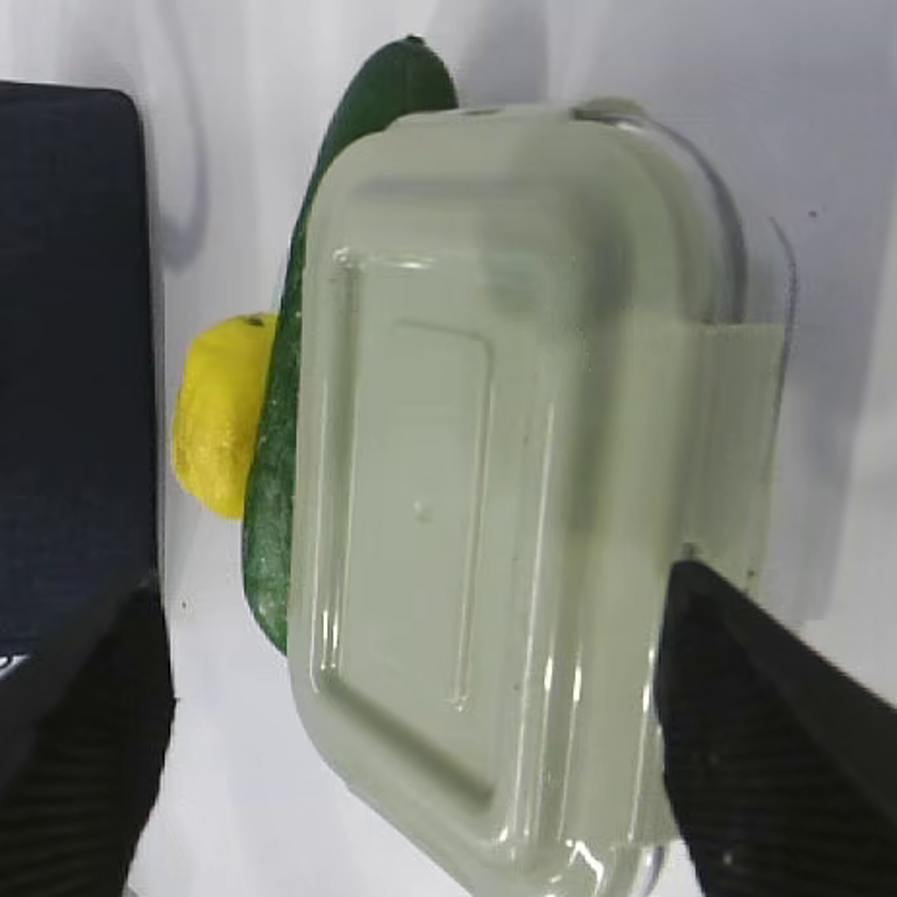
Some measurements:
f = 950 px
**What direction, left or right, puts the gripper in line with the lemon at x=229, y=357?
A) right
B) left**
B

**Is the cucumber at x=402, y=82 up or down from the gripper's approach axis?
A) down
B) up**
B

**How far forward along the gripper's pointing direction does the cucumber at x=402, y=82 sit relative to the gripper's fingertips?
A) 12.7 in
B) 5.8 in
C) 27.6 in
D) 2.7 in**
B

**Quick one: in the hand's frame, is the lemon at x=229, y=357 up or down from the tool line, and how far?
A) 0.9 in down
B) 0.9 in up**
A

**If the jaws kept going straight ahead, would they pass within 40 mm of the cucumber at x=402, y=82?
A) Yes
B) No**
B

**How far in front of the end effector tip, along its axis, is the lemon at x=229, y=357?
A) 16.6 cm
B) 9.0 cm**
A

